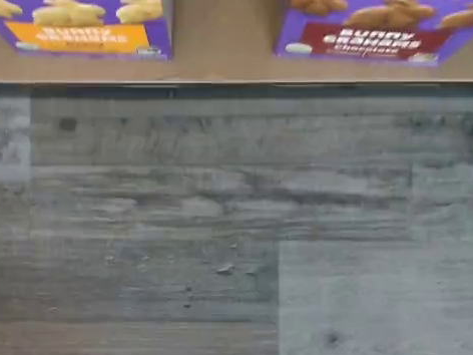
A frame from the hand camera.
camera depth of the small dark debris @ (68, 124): 0.605 m
